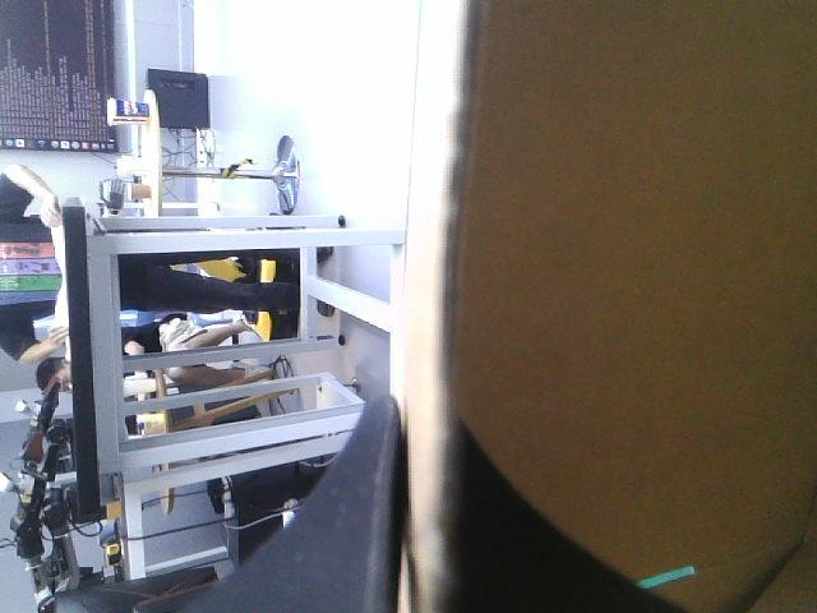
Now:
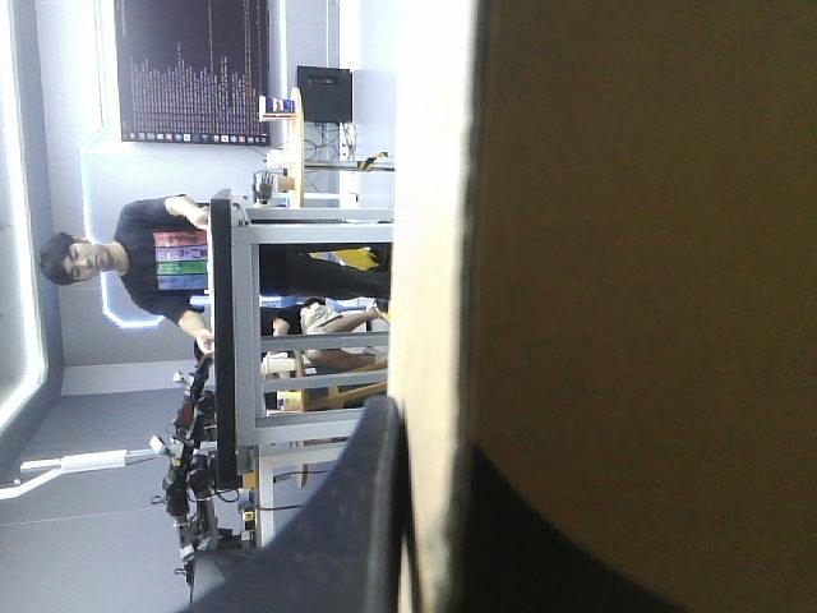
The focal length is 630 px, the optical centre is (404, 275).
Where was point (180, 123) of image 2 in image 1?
[12, 127]
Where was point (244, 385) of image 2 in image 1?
[105, 407]
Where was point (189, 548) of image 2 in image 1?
[46, 592]
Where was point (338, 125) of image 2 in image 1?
[195, 132]
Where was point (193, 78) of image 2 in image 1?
[26, 78]
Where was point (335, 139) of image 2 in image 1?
[191, 146]
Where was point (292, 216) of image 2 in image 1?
[150, 226]
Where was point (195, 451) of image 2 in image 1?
[49, 484]
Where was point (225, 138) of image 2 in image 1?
[65, 144]
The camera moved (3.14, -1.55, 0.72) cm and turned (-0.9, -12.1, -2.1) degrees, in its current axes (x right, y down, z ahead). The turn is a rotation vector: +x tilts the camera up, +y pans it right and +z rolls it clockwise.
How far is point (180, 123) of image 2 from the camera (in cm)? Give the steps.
In image 1: (12, 127)
Lens distortion: small
Without the rotation = (12, 127) rotated by (0.9, 12.1, 2.1) degrees = (181, 121)
Disparity in y = 121 − 123 = -2 px, too small to triangulate
Depth ≈ 534.0 cm
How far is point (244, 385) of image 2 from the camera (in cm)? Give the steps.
In image 1: (105, 407)
Lens distortion: small
Without the rotation = (105, 407) rotated by (0.9, 12.1, 2.1) degrees = (252, 380)
Disparity in x = 252 − 244 = 8 px, too small to triangulate
Depth ≈ 203.5 cm
